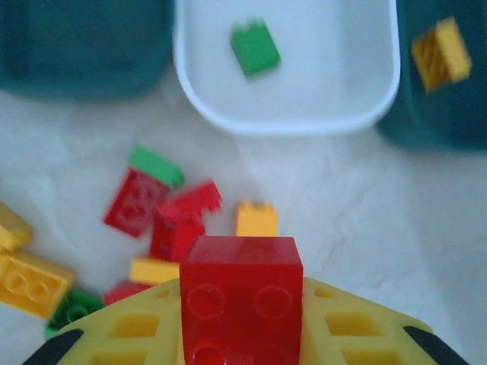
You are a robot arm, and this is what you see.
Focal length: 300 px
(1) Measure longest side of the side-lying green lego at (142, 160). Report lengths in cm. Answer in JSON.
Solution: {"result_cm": 4.5}
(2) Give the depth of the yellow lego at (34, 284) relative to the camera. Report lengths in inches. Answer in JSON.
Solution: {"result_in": 8.5}
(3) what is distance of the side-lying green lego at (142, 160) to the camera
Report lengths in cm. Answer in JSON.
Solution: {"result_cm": 22.4}
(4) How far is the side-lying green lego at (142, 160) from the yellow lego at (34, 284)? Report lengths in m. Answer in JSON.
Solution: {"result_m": 0.121}
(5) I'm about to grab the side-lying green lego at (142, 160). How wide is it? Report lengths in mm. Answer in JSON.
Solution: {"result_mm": 16}
